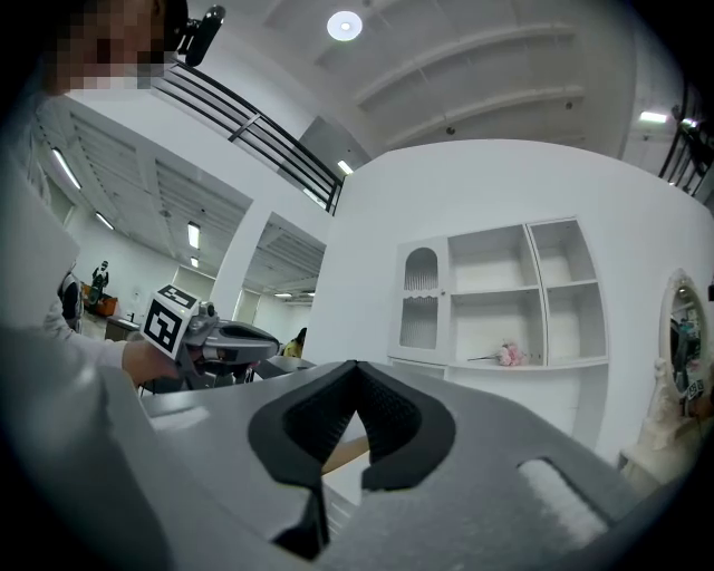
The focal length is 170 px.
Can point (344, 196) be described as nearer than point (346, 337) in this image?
No

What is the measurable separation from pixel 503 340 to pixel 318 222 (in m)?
2.015

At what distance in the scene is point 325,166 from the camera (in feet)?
7.425

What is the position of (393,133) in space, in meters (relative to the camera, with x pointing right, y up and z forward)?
(0.858, 3.620, 3.256)

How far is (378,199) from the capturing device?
165.3 centimetres

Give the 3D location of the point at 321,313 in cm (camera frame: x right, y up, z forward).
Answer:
(-35.7, -31.6, 163.3)

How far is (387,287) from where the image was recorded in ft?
4.037

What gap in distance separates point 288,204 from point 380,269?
1.202 meters

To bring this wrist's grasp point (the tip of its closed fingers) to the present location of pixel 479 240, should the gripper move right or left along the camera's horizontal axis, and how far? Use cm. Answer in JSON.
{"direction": "right", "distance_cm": 65.3}

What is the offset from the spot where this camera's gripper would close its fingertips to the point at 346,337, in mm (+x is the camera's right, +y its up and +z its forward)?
(-87, -397, 1223)

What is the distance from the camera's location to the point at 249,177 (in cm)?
129.2

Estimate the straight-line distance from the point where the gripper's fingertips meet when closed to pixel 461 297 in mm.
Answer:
803

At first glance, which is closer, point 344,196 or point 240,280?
point 240,280

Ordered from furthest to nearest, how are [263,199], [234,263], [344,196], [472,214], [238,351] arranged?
[344,196], [263,199], [234,263], [472,214], [238,351]

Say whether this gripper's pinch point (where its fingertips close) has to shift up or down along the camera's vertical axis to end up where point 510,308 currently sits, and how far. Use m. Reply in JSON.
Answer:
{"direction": "down", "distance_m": 0.082}

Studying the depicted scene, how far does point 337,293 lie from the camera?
5.170ft

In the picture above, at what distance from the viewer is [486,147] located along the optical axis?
99.7 centimetres

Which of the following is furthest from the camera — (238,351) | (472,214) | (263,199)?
(263,199)

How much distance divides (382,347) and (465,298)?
625mm

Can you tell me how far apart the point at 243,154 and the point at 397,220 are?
1635 millimetres

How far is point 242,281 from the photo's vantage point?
126.2 cm

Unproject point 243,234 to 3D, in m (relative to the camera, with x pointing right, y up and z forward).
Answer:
(-1.000, 0.416, 1.284)

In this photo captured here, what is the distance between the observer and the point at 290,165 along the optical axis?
6.604ft

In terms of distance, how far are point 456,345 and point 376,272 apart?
786 mm

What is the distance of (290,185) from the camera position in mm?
1628

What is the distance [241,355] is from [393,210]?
5.104 ft
